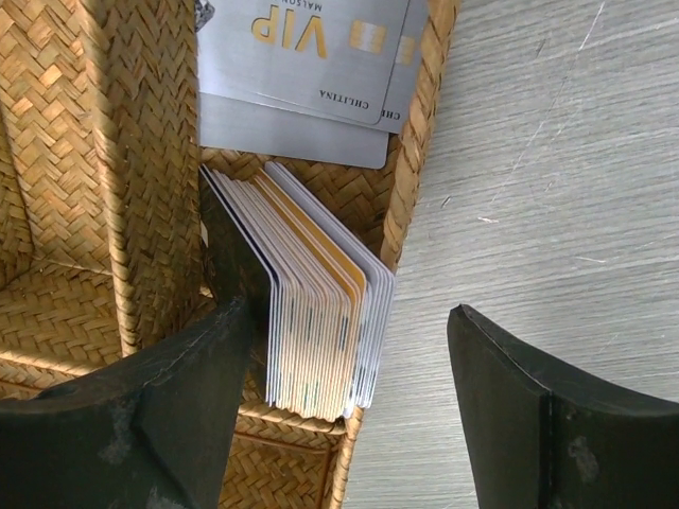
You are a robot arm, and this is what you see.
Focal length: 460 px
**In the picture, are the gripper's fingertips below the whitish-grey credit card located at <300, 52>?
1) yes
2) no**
1

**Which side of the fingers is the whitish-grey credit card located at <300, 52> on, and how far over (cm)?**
1.7 cm left

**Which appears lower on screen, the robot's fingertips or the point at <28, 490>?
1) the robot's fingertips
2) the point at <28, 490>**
2

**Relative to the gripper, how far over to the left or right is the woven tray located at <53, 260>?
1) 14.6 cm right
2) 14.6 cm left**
2

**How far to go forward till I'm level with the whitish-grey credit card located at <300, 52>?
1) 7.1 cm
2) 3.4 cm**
1

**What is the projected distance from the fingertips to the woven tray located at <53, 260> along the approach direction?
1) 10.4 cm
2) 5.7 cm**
2

